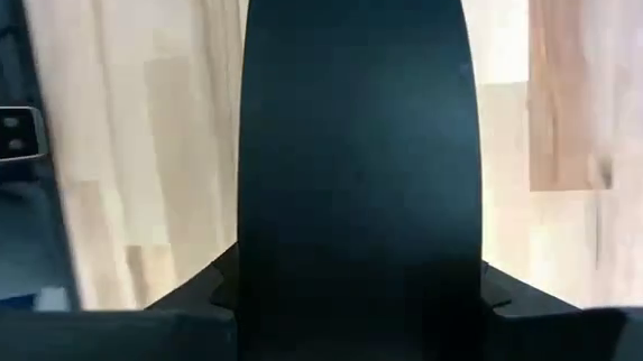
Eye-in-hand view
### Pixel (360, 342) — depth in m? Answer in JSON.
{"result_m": 0.065}

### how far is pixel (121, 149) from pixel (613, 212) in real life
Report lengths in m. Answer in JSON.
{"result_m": 0.381}

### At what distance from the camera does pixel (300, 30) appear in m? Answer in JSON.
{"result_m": 0.066}

